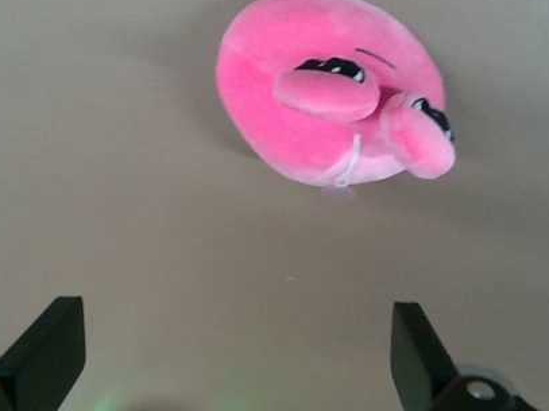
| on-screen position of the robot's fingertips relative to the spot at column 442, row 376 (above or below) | above |
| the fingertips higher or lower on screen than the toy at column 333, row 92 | lower |
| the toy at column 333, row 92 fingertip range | 17cm |
